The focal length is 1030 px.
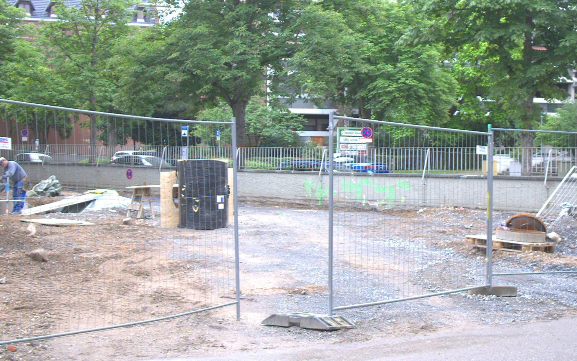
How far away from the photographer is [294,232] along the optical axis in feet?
71.0

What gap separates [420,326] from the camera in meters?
10.1

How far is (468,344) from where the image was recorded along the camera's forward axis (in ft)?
29.5

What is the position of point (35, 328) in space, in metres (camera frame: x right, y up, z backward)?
(-2.33, -1.39, -9.52)

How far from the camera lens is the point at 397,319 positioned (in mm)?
10560

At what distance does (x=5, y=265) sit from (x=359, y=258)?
567 centimetres

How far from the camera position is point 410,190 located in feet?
96.1

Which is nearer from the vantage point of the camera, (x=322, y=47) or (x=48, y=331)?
(x=48, y=331)

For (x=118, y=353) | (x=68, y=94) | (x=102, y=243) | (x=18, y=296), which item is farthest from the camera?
(x=68, y=94)

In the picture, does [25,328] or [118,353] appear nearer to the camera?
[118,353]

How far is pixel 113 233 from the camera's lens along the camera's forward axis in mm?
20279

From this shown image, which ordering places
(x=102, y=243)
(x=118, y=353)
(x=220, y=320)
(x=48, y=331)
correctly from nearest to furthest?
(x=118, y=353) → (x=48, y=331) → (x=220, y=320) → (x=102, y=243)

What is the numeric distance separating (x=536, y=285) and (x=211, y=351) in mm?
6312

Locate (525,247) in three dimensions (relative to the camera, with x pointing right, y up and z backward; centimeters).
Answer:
(390, -114, -1682)

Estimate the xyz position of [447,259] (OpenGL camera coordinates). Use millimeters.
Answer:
(2589, -1321, -16611)

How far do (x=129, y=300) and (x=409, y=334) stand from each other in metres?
3.34

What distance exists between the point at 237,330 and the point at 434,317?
7.05 feet

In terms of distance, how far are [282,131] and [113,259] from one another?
2180 inches

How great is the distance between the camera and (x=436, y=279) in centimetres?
1399

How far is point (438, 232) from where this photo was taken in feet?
68.7

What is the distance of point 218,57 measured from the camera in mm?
40961

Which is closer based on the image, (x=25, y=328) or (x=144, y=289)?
(x=25, y=328)

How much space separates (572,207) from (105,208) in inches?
456
